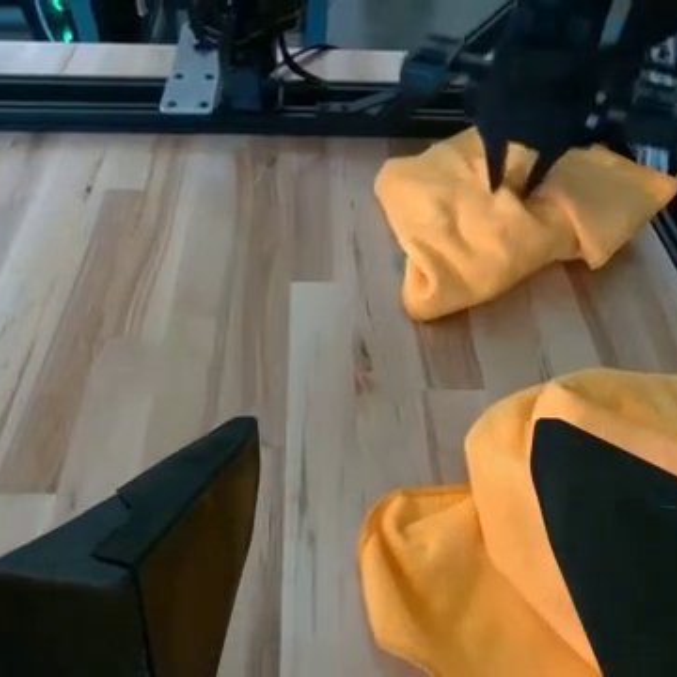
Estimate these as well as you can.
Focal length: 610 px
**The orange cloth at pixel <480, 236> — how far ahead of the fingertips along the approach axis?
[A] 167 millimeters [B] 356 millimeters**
[B] 356 millimeters

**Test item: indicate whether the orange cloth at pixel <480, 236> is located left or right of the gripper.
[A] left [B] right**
[B] right

